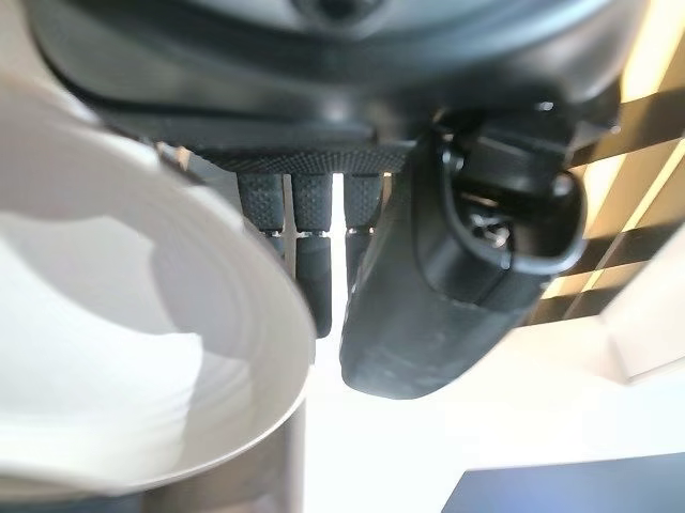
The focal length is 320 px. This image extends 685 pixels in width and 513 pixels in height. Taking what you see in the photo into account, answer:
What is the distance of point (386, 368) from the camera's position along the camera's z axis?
78 mm

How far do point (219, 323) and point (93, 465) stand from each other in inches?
3.57

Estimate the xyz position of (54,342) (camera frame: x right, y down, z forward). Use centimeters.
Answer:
(-11.4, 2.7, 12.3)

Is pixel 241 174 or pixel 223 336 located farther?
pixel 223 336

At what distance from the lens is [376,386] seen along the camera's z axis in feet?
0.283

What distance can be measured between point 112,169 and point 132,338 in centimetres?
8.2

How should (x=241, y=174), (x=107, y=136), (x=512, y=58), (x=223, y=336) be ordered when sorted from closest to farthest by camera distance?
(x=512, y=58) < (x=107, y=136) < (x=241, y=174) < (x=223, y=336)

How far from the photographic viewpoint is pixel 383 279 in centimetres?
6.6

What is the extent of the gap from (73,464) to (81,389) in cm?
3.5

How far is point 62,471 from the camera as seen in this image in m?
0.139

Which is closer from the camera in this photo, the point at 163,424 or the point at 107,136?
the point at 107,136

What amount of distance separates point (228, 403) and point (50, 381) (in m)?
0.069

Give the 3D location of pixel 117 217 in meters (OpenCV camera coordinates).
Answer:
(-0.073, -0.016, 0.100)

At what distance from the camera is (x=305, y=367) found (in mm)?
113

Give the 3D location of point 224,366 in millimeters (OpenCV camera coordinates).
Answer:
(-57, 41, 140)

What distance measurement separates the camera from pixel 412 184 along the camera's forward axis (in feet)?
0.188

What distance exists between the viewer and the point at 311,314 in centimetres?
11.4

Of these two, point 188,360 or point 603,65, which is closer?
point 603,65

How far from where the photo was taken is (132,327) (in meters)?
0.129

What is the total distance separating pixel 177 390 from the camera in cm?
14.6

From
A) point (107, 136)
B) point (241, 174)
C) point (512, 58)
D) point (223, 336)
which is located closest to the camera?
point (512, 58)

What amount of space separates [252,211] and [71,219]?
0.174 feet
